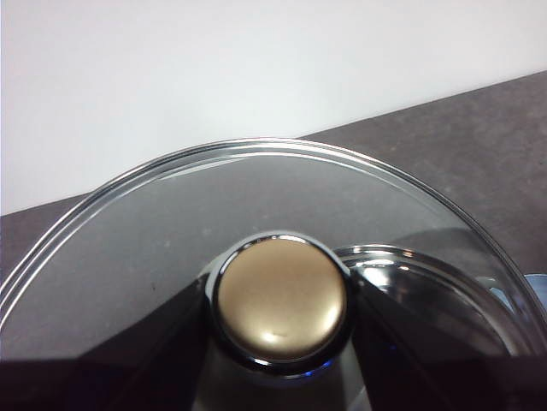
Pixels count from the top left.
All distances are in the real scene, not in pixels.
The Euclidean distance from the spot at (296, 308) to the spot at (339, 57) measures 760 mm.
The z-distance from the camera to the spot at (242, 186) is 198 mm.
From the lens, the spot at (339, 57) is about 780 mm away.
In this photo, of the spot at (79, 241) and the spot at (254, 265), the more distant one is the spot at (79, 241).
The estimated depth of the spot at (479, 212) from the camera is 634 mm.
